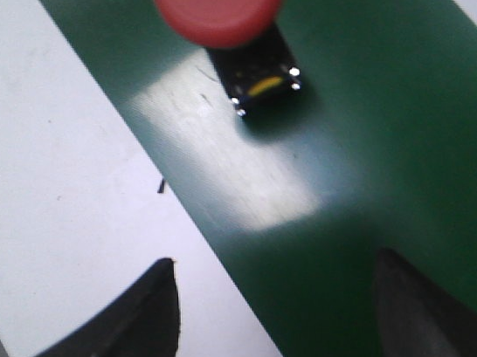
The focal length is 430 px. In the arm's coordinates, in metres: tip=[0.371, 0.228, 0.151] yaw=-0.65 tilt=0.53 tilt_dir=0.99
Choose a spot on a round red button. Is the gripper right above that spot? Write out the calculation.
Round red button: pixel (219, 9)
Where the gripper would land: (286, 272)
Gap right in the picture ≈ -0.011 m
Gap up in the picture ≈ 0.061 m
Picture right, in the arm's axes = (cos(yaw), sin(yaw)) = (cos(-0.65), sin(-0.65)) = (0.796, -0.605)
Picture up, in the arm's axes = (-sin(yaw), cos(yaw)) = (0.605, 0.796)
Move = gap right × picture right + gap up × picture up = -0.011 × (0.796, -0.605) + 0.061 × (0.605, 0.796) = (0.028, 0.055) m
Target = tip + move = (0.371, 0.228) + (0.028, 0.055) = (0.399, 0.283) m
Length of the move = √(0.028² + 0.055²) = 0.062 m
Lined up (within 0.02 m)? 0.062 ≥ 0.02, so no
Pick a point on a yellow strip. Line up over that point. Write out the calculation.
Yellow strip: pixel (262, 85)
Where the gripper would land: (286, 272)
Gap right in the picture ≈ -0.006 m
Gap up in the picture ≈ 0.068 m
Picture right, in the arm's axes = (cos(yaw), sin(yaw)) = (cos(-0.65), sin(-0.65)) = (0.796, -0.605)
Picture up, in the arm's axes = (-sin(yaw), cos(yaw)) = (0.605, 0.796)
Move = gap right × picture right + gap up × picture up = -0.006 × (0.796, -0.605) + 0.068 × (0.605, 0.796) = (0.036, 0.058) m
Target = tip + move = (0.371, 0.228) + (0.036, 0.058) = (0.407, 0.286) m
Length of the move = √(0.036² + 0.058²) = 0.068 m
Lined up already (within 0.02 m)? 0.068 ≥ 0.02, so no
